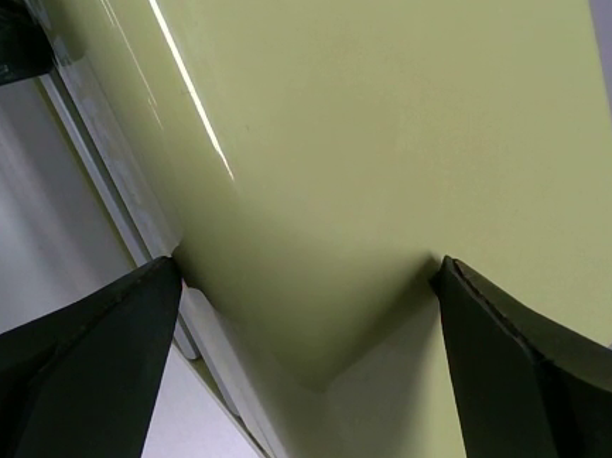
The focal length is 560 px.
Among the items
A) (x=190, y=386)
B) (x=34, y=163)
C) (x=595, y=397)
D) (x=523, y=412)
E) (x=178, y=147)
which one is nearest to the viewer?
(x=595, y=397)

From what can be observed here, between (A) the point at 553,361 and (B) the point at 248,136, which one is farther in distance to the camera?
(B) the point at 248,136

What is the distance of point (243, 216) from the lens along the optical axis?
0.122 m

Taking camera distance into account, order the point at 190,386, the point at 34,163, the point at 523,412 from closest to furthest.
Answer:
the point at 523,412 → the point at 34,163 → the point at 190,386

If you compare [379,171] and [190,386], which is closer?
[379,171]

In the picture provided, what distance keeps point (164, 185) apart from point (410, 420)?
0.302 feet

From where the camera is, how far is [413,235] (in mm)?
142

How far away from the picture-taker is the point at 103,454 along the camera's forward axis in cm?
10.5

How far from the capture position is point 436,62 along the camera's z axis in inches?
5.42

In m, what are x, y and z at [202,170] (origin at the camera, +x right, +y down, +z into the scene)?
(-0.022, -0.012, 0.118)

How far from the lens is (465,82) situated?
0.143 metres

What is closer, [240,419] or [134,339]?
[134,339]

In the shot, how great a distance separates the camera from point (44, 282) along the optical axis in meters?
0.297

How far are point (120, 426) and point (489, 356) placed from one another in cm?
7.4

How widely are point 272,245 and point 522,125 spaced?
8.2 cm

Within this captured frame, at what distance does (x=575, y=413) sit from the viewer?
0.225ft

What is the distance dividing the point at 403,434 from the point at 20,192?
229 mm

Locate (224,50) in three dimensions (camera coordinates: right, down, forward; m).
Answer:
(-0.017, -0.037, 0.114)

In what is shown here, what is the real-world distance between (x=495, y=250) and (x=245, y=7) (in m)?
0.095

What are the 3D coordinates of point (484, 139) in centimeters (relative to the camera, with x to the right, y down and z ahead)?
(4.9, -2.5, 14.8)

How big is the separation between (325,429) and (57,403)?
0.246 ft

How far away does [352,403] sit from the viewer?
0.144m

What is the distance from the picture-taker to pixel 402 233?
0.460 ft
